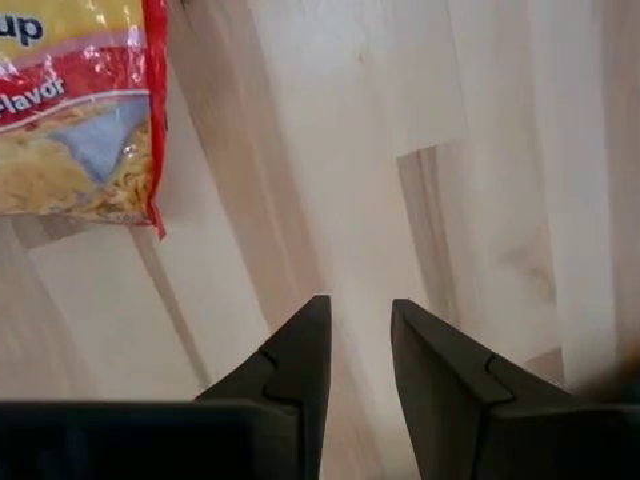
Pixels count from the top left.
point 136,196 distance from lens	178 mm
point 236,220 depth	213 mm
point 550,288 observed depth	276 mm
